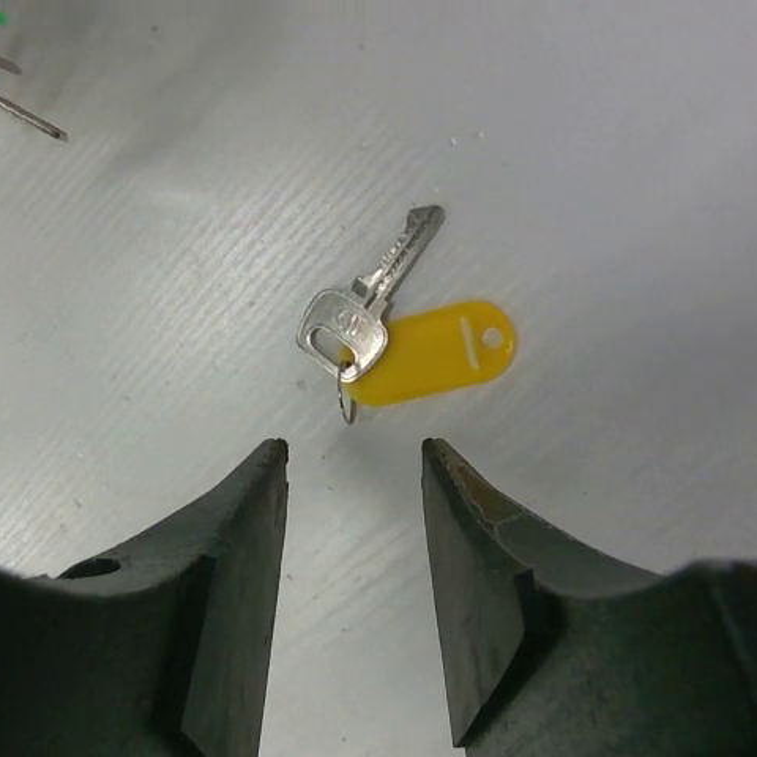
(1) Is the Euclidean distance from the gripper fingertips to the silver key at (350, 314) at most 1 in?
Solution: No.
(2) Looking at the picture, are the fingertips to the right or to the left of the yellow tag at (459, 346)?
Solution: Left.
